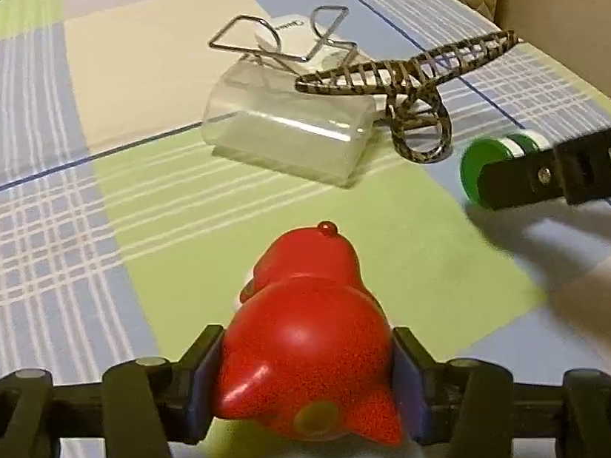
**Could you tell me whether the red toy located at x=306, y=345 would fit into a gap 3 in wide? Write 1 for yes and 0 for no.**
1

